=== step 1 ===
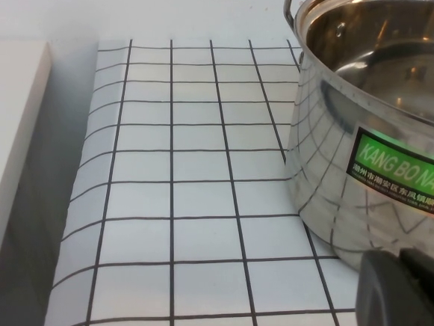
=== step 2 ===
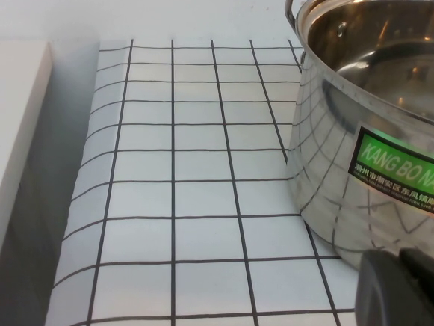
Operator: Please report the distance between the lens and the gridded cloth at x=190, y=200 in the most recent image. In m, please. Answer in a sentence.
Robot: I'd say 0.355 m.
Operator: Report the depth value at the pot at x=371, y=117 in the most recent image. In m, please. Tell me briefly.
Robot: Estimated at 0.238 m.
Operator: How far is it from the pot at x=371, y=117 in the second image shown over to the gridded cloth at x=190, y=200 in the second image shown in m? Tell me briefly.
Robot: 0.164 m or so.
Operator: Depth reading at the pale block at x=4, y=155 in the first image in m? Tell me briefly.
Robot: Roughly 0.402 m from the viewpoint.
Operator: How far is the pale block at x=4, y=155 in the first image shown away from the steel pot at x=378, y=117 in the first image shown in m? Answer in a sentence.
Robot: That's roughly 0.319 m.
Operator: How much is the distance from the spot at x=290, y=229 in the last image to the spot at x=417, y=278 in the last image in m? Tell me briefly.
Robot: About 0.244 m.
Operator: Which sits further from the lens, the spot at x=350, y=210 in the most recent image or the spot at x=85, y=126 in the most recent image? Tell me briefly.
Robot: the spot at x=85, y=126 in the most recent image
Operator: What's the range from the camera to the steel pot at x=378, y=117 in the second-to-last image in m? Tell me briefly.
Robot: About 0.233 m.
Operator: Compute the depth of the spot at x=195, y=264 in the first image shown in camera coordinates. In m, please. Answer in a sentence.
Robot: That's 0.306 m.
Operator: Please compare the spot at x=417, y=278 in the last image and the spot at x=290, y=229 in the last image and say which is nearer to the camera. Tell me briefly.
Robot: Closer: the spot at x=417, y=278 in the last image
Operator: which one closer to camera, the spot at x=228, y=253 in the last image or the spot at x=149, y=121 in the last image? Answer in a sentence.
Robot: The spot at x=228, y=253 in the last image is in front.
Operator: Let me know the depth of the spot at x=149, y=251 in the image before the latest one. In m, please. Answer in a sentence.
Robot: The camera is 0.313 m from the spot at x=149, y=251 in the image before the latest one.
